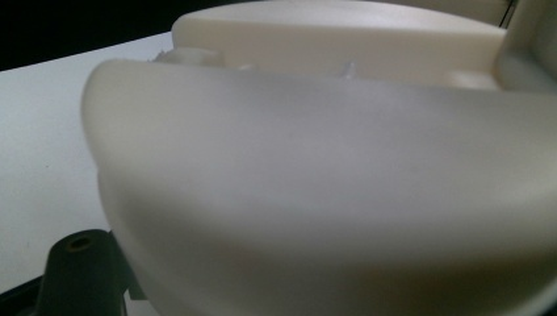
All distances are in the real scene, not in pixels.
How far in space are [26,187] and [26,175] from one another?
0.01 metres

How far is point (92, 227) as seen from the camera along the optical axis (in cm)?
16.2

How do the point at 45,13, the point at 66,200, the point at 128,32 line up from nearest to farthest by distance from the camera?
the point at 66,200 → the point at 45,13 → the point at 128,32

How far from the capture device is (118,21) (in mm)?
617

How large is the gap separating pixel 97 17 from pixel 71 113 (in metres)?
0.46

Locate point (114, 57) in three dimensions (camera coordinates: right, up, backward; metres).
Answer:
(-0.204, 0.125, -0.354)

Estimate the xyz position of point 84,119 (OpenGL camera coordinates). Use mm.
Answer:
(-144, 29, -211)

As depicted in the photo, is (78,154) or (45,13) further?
(45,13)

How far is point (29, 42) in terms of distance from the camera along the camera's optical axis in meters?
0.54

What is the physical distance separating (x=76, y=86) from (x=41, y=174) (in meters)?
0.14

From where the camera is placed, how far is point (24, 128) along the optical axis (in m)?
0.23

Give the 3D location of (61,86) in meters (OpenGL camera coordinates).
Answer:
(-0.225, 0.074, -0.294)

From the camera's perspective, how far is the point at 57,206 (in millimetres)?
173

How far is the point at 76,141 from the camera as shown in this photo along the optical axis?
0.22 metres

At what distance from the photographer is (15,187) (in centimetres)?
18.4

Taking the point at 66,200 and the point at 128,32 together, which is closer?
the point at 66,200

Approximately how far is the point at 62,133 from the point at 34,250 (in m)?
0.12

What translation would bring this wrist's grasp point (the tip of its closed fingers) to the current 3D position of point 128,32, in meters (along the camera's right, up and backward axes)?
(-0.346, 0.288, -0.525)

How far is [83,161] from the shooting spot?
205 mm

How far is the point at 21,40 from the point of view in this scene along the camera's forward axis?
533 mm

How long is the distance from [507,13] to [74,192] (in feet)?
4.34

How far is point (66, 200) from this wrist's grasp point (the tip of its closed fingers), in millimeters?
156

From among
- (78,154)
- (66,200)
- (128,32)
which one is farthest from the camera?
(128,32)
